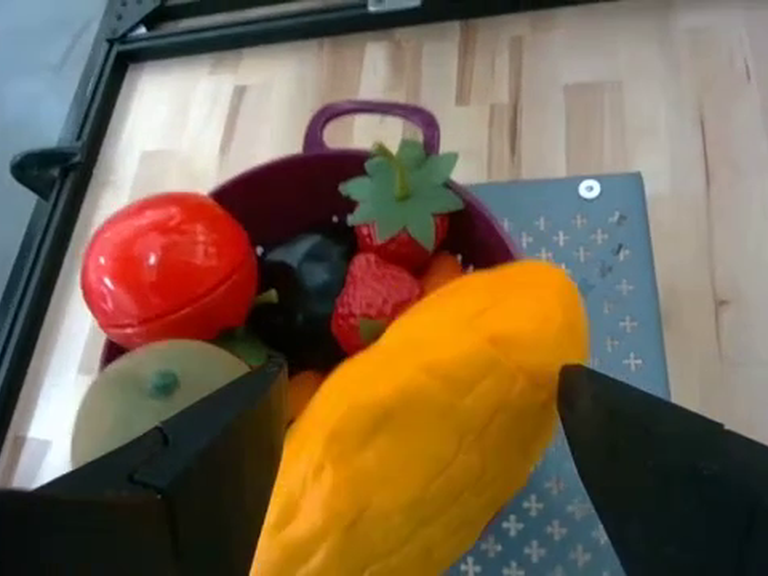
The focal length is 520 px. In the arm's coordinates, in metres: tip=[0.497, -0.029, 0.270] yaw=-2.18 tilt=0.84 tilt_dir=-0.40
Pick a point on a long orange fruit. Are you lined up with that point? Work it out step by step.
Long orange fruit: pixel (420, 424)
Where the gripper would land if lowered straight down: (428, 390)
Gap right in the image ≈ -0.003 m
Gap up in the image ≈ -0.007 m
Image right, in the arm's axes = (cos(yaw), sin(yaw)) = (cos(-2.18), sin(-2.18)) = (-0.572, -0.820)
Image up, in the arm's axes = (-sin(yaw), cos(yaw)) = (0.820, -0.572)
Move = gap right × image right + gap up × image up = -0.003 × (-0.572, -0.820) + (-0.007) × (0.820, -0.572) = (-0.004, 0.006) m
New position = tip + move = (0.497, -0.029) + (-0.004, 0.006) = (0.493, -0.023) m
Length of the move = √((-0.004)² + 0.006²) = 0.007 m
Lined up (within 0.02 m)? 0.007 < 0.02, so yes
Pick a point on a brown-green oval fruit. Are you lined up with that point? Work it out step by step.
Brown-green oval fruit: pixel (157, 399)
Where the gripper would land if lowered straight down: (428, 390)
Gap right in the image ≈ -0.070 m
Gap up in the image ≈ 0.004 m
Image right, in the arm's axes = (cos(yaw), sin(yaw)) = (cos(-2.18), sin(-2.18)) = (-0.572, -0.820)
Image up, in the arm's axes = (-sin(yaw), cos(yaw)) = (0.820, -0.572)
Move = gap right × image right + gap up × image up = -0.070 × (-0.572, -0.820) + 0.004 × (0.820, -0.572) = (0.043, 0.055) m
New position = tip + move = (0.497, -0.029) + (0.043, 0.055) = (0.540, 0.026) m
Length of the move = √(0.043² + 0.055²) = 0.070 m
Lined up (within 0.02 m)? 0.070 ≥ 0.02, so no
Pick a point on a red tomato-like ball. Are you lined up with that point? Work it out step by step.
Red tomato-like ball: pixel (168, 268)
Where the gripper would land if lowered straight down: (428, 390)
Gap right in the image ≈ -0.080 m
Gap up in the image ≈ 0.047 m
Image right, in the arm's axes = (cos(yaw), sin(yaw)) = (cos(-2.18), sin(-2.18)) = (-0.572, -0.820)
Image up, in the arm's axes = (-sin(yaw), cos(yaw)) = (0.820, -0.572)
Move = gap right × image right + gap up × image up = -0.080 × (-0.572, -0.820) + 0.047 × (0.820, -0.572) = (0.084, 0.039) m
New position = tip + move = (0.497, -0.029) + (0.084, 0.039) = (0.581, 0.010) m
Length of the move = √(0.084² + 0.039²) = 0.093 m
Lined up (within 0.02 m)? 0.093 ≥ 0.02, so no
